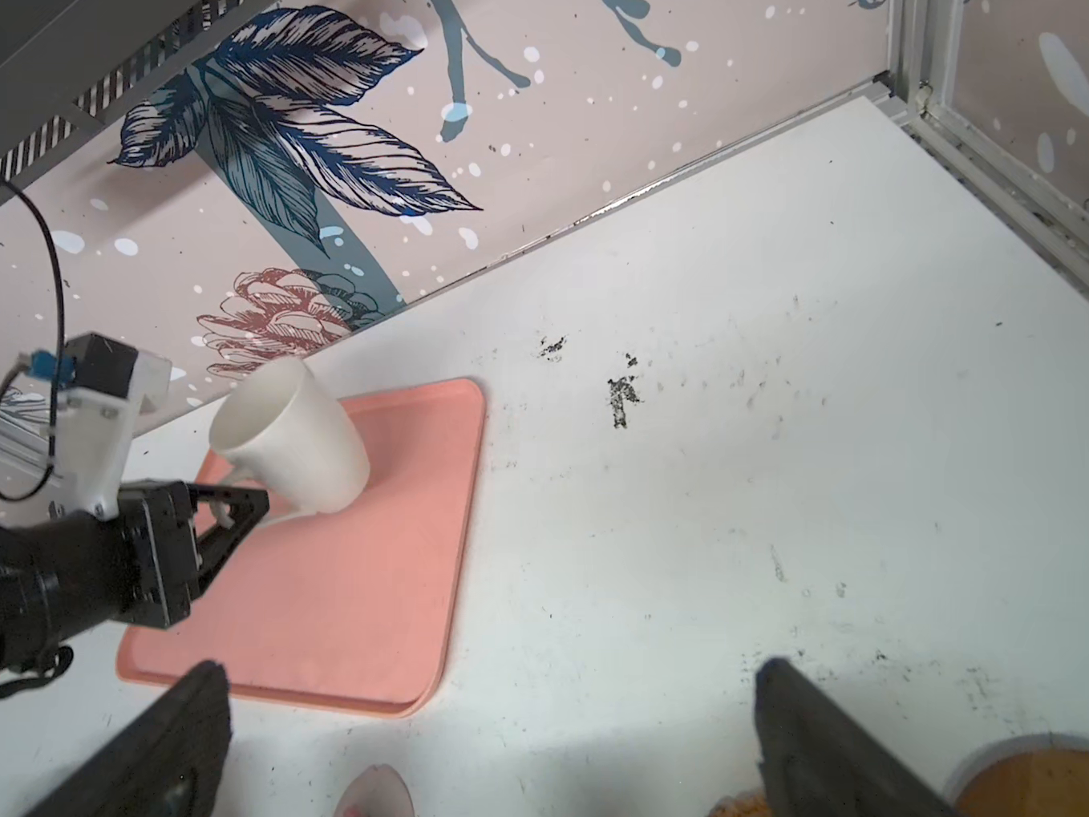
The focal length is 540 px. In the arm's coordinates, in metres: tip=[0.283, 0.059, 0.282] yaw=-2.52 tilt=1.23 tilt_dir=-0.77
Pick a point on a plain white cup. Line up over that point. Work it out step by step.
Plain white cup: pixel (289, 439)
Going straight down, the gripper lands at: (732, 813)
Gap right in the picture ≈ -0.209 m
Gap up in the picture ≈ 0.190 m
Picture right, in the arm's axes = (cos(yaw), sin(yaw)) = (cos(-2.52), sin(-2.52)) = (-0.813, -0.582)
Picture up, in the arm's axes = (-sin(yaw), cos(yaw)) = (0.582, -0.813)
Move = gap right · picture right + gap up · picture up = -0.209 · (-0.813, -0.582) + 0.190 · (0.582, -0.813) = (0.280, -0.033) m
Target = tip + move = (0.283, 0.059) + (0.280, -0.033) = (0.563, 0.026) m
Length of the move = √(0.280² + (-0.033)²) = 0.282 m
Lined up before the move (within 0.02 m)? 0.282 ≥ 0.02, so no
